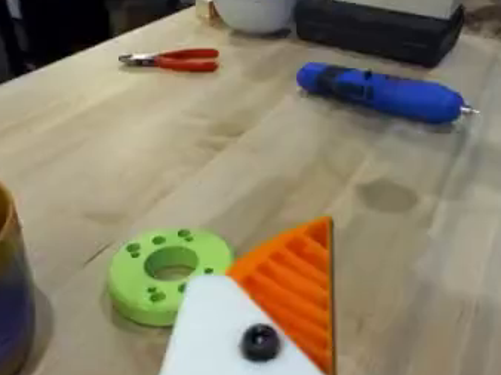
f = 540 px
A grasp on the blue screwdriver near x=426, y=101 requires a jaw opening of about 4.2 cm.
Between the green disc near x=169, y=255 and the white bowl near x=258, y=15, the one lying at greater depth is the white bowl.
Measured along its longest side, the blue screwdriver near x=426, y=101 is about 22.2 cm.
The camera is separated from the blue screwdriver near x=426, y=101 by 61.4 cm.
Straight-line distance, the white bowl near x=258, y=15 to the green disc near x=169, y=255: 53.3 cm.
